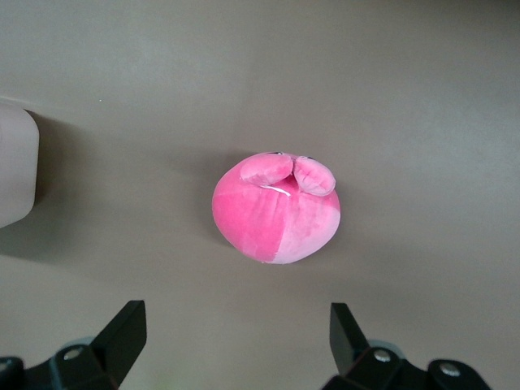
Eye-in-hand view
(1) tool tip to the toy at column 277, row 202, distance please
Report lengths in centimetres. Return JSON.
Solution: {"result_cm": 23.7}
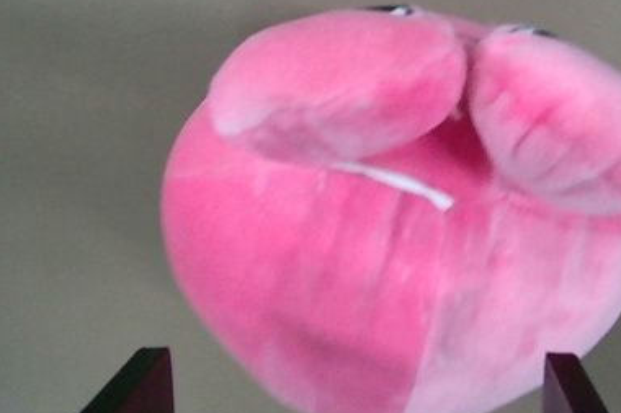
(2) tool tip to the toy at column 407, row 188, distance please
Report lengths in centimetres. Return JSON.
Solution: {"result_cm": 4.8}
